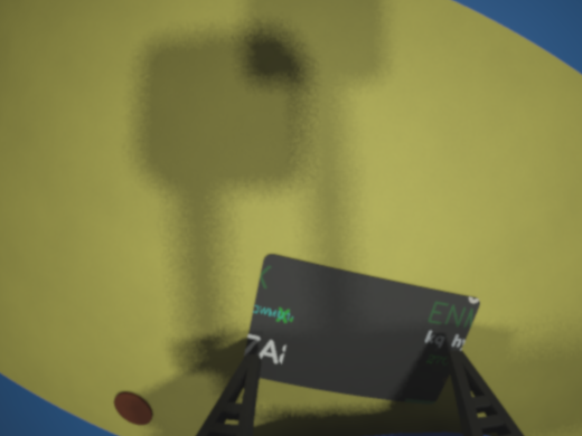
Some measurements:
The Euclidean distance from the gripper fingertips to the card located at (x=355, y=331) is 14 millimeters.
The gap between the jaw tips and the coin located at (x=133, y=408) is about 109 millimeters.
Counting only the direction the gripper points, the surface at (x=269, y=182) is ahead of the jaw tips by 33 millimeters.
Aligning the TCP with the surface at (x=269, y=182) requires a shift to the left.
